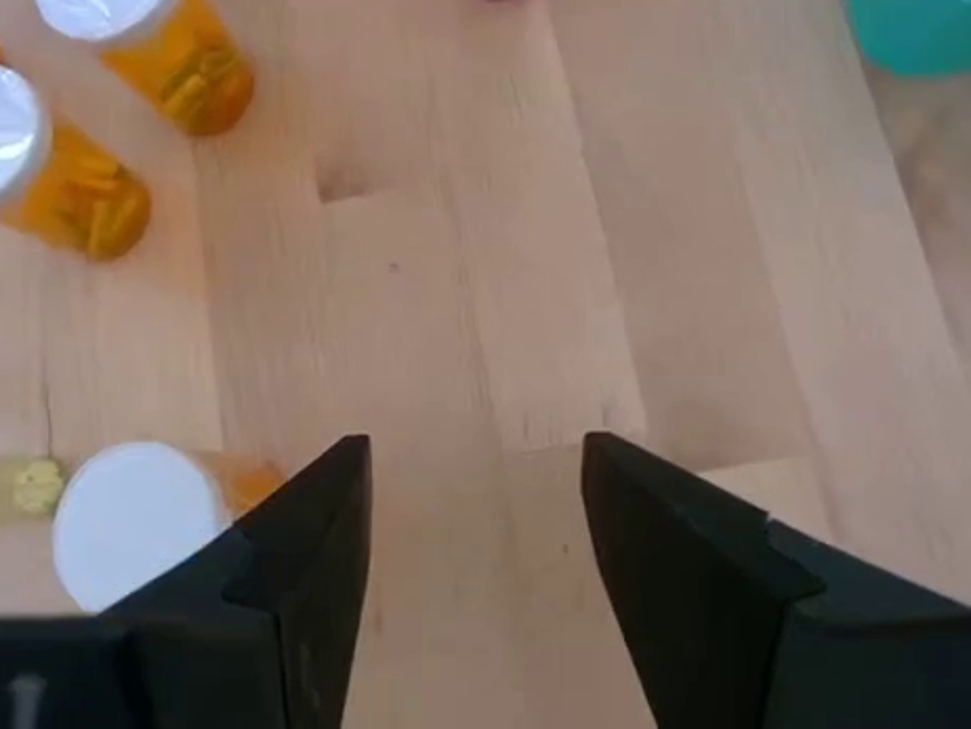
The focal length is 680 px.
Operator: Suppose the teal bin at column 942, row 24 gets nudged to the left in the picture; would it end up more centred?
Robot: yes
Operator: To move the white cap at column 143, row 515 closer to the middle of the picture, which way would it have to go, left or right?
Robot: right
